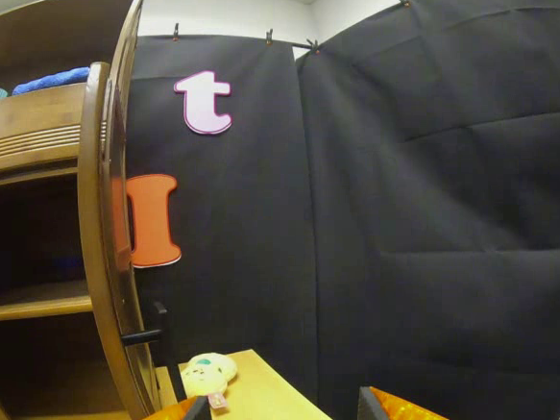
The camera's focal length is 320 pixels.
* **the small plush toy @ 208,374/the blue cloth @ 52,82 closer to camera:** blue cloth
* **range to the surface at 225,219 (cm):** 111.8
* **the surface at 221,120 depth value (cm):** 114.4
